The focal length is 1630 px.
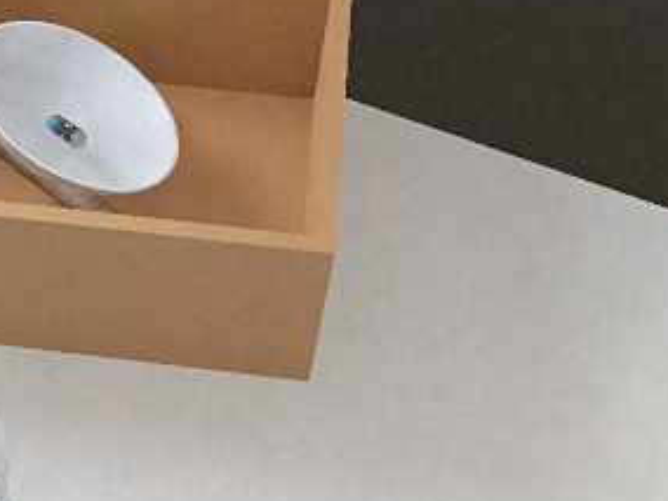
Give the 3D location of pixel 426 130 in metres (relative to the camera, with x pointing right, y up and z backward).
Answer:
(0.079, 0.104, -1.435)

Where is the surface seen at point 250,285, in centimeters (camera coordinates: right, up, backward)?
(-5.9, -2.5, -117.1)

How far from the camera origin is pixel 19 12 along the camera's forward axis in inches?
53.68

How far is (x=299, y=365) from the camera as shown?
1.254 meters

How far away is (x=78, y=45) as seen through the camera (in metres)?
1.314

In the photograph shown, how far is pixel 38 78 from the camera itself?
1.295 metres

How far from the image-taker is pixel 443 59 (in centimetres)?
162.0

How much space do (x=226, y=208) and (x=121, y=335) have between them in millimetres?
175

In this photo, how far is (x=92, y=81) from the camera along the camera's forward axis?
4.325 ft

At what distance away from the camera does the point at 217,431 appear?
4.053ft

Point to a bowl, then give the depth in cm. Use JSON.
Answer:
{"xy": [78, 92], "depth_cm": 131.2}

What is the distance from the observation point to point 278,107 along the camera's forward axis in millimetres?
1428
